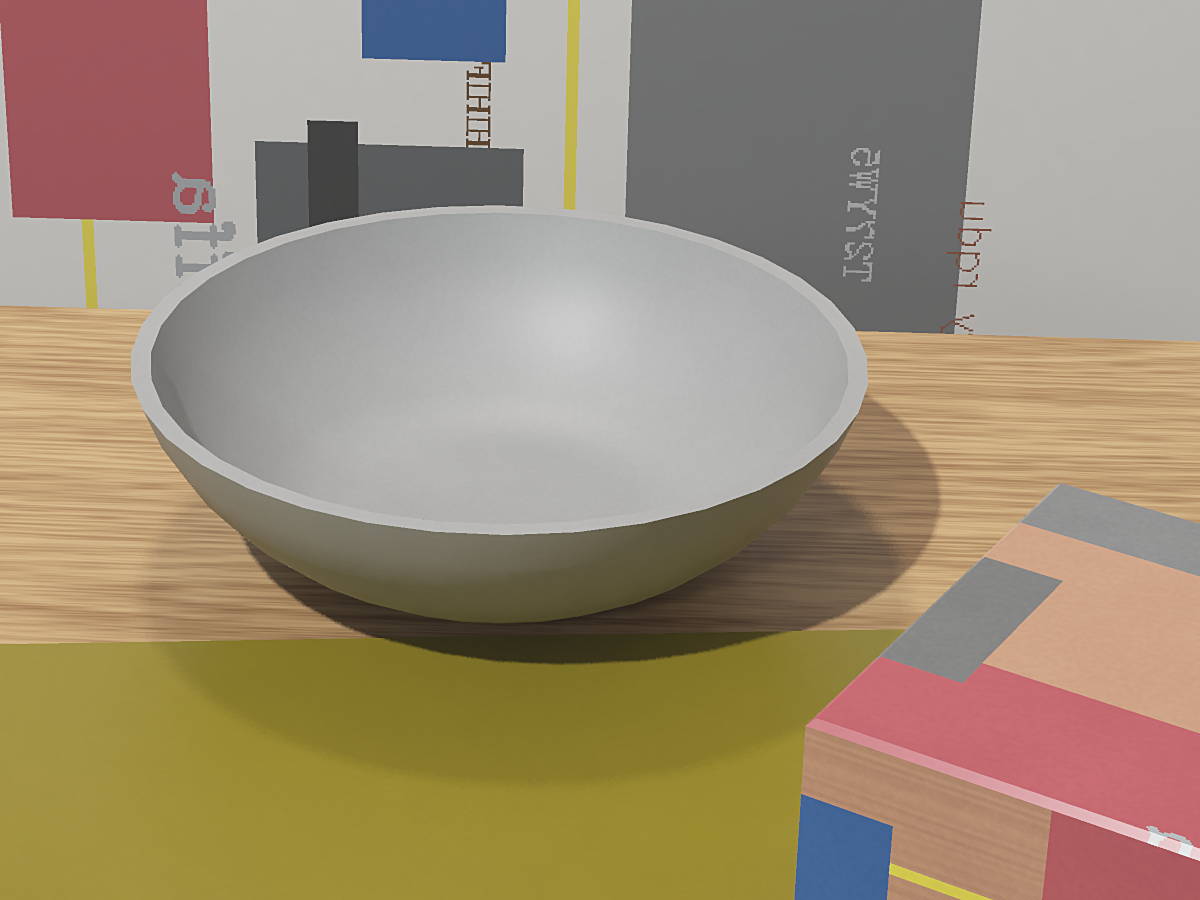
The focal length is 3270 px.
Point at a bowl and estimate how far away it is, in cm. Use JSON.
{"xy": [498, 404], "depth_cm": 54.3}
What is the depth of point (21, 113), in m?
0.843
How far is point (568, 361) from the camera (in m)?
0.545
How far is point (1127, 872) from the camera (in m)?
0.323
